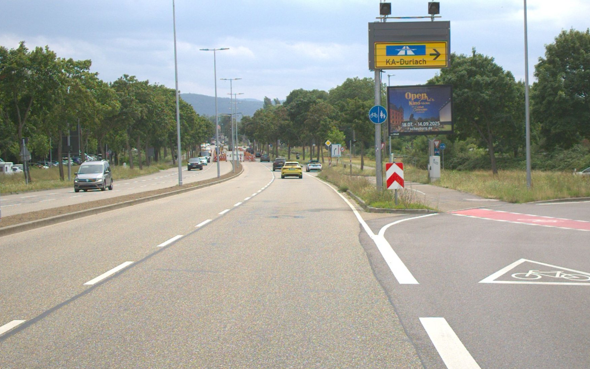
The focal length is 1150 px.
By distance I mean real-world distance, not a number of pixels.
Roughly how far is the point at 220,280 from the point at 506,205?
24.4 metres

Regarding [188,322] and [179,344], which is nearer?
[179,344]

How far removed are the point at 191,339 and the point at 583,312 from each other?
4.14m

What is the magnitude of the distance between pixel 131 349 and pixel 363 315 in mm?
2872

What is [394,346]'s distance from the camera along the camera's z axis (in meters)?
9.39

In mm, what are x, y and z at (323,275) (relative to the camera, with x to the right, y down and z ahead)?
(374, 1174, 15010)

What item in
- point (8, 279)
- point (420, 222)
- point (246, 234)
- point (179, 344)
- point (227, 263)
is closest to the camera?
point (179, 344)

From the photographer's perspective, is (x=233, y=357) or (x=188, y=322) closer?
(x=233, y=357)

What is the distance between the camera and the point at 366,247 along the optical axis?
19865 millimetres

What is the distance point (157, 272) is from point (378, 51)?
22489mm

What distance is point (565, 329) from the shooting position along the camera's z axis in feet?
34.3

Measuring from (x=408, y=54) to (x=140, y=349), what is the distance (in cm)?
2839

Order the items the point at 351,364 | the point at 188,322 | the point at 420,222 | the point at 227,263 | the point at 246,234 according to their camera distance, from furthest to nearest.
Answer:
the point at 420,222, the point at 246,234, the point at 227,263, the point at 188,322, the point at 351,364

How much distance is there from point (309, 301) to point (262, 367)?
391 cm

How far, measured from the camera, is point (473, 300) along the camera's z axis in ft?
41.0

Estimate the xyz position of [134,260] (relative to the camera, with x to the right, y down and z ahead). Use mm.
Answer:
(-2371, 1121, 17023)

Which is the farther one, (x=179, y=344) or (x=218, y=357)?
(x=179, y=344)

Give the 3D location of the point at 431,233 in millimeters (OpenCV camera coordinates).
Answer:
(2845, 1013, 23960)

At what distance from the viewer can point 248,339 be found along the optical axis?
383 inches

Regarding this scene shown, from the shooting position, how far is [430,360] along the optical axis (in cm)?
879

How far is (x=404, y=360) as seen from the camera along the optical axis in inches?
346

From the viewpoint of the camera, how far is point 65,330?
10.1m

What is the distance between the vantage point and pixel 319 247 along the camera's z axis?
19.5 m
